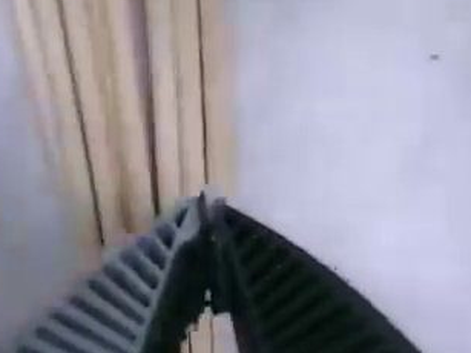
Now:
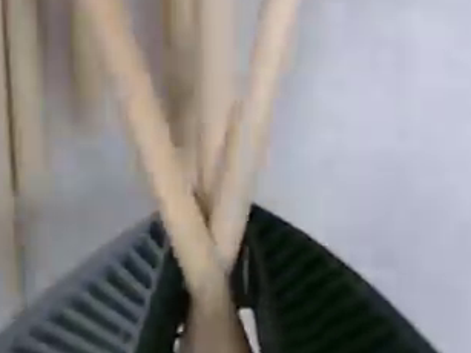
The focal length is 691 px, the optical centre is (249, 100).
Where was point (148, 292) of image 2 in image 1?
on the gripper
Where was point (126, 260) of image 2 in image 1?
on the gripper
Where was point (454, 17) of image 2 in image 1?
[395, 286]
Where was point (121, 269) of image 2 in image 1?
on the gripper
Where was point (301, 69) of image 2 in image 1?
hidden
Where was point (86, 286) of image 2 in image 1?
on the gripper
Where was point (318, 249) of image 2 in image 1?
on the gripper
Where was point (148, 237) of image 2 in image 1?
on the gripper
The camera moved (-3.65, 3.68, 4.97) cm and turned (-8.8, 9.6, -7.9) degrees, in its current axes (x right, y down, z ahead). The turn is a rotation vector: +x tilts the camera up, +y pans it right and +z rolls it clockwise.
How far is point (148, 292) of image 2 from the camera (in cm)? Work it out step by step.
Match in image 1: it moves with the camera, so can't triangulate
Depth: about 10.3 cm
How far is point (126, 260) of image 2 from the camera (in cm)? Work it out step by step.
Match in image 1: it moves with the camera, so can't triangulate
Depth: about 10.9 cm
